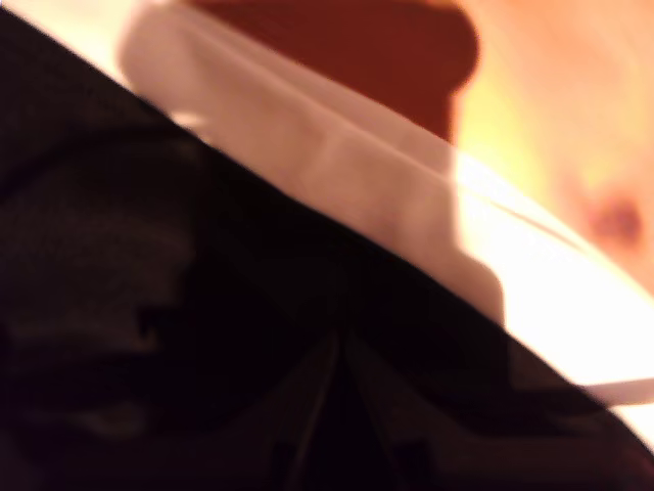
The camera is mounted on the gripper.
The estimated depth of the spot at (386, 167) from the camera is 125 millimeters.
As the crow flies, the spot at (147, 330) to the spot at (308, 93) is 81 millimeters.
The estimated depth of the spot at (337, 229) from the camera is 128 millimeters.
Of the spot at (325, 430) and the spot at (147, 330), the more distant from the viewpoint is the spot at (147, 330).
